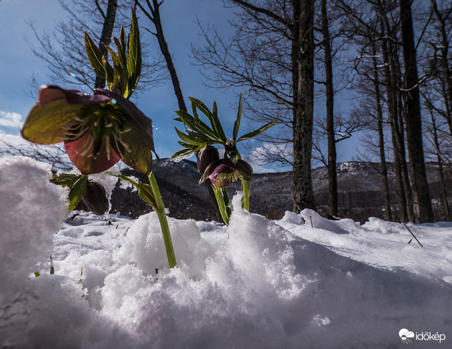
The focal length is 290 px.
From the look of it, the green stem seen at column 163, row 219 is 152 mm from the camera.
For the green leaf seen at column 134, row 54 versus the flower petal seen at column 69, row 96, closer to the camera is the flower petal.
The flower petal seen at column 69, row 96 and the green leaf seen at column 134, row 54 sit about 40 mm from each other.
The longest visible dimension of the flower petal seen at column 69, row 96 is 26 mm.
The hellebore flower seen at column 91, row 128 is at a depth of 122 mm.
